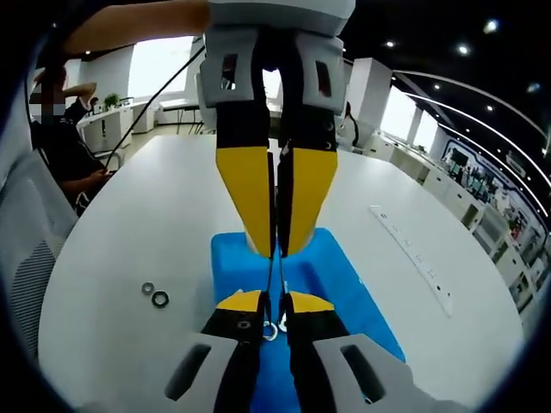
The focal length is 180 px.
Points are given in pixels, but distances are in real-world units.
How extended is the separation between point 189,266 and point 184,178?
21.3cm

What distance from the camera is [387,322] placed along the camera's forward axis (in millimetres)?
156

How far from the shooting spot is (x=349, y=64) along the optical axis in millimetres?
3243

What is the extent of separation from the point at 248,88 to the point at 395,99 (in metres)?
5.555

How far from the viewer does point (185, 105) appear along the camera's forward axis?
559 millimetres

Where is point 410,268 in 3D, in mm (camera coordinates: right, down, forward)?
(223, 98, 234)

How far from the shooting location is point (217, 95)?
6.7 centimetres

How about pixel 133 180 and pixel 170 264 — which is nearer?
pixel 170 264

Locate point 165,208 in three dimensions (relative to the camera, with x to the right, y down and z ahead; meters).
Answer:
(-0.172, -0.003, 0.245)

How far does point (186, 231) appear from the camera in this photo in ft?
0.725

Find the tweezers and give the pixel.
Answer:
(275, 224)

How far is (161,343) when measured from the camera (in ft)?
0.336

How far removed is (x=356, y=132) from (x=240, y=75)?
2250 millimetres

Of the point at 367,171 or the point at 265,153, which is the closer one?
the point at 265,153

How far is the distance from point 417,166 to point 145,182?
3.556m

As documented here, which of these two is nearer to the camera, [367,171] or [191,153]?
[191,153]

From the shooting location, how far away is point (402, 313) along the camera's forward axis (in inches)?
6.50

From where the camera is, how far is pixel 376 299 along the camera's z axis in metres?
0.183
